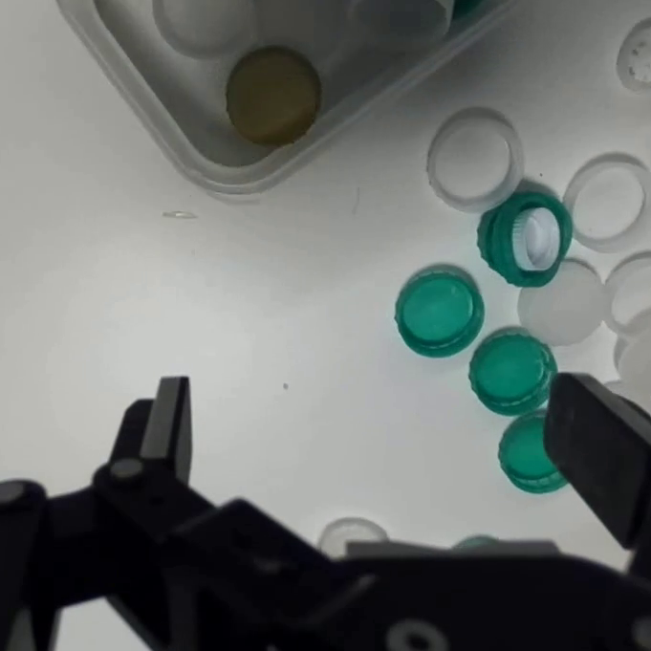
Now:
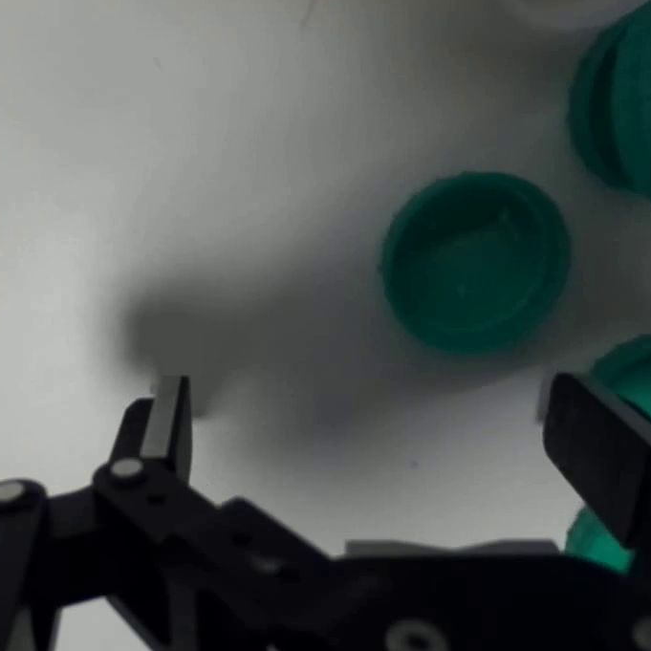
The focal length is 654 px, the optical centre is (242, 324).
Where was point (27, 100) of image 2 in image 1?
[226, 249]
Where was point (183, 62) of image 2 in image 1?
[300, 229]
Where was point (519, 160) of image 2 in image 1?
[457, 264]
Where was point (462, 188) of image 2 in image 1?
[431, 280]
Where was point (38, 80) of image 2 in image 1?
[232, 240]
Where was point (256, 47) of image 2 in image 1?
[334, 221]
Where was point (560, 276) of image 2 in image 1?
[479, 318]
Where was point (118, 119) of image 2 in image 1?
[269, 256]
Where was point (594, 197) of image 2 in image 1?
[493, 279]
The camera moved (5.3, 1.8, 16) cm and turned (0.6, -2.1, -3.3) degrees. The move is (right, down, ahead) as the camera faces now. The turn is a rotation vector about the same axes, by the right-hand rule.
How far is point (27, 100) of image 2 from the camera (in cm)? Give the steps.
Same point in image 1: (226, 249)
Lens distortion: small
With the camera's turn undone = (226, 249) rotated by (-0.6, 2.1, 3.3) degrees = (254, 256)
Disparity in x = 254 − 27 = 227 px
Pixels from centre = 254 − 242 = 12 px
Depth = (focal length × move right − pixels from centre × move ahead) / disparity = (654 × 5.3 − 12 × 16) / 227 = (3466.2 − 192) / 227 = 3274.2 / 227 = 14.4 cm
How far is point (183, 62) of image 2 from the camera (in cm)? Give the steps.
Same point in image 1: (300, 229)
Lens distortion: small
With the camera's turn undone = (300, 229) rotated by (-0.6, 2.1, 3.3) degrees = (329, 240)
Disparity in y = 240 − 62 = 178 px
Pixels from centre = 240 − 324 = -84 px
Depth = (focal length × move down − pixels from centre × move ahead) / disparity = (654 × 1.8 − (-84) × 16) / 178 = (1177.2 − (-1344)) / 178 = 2521.2 / 178 = 14.2 cm
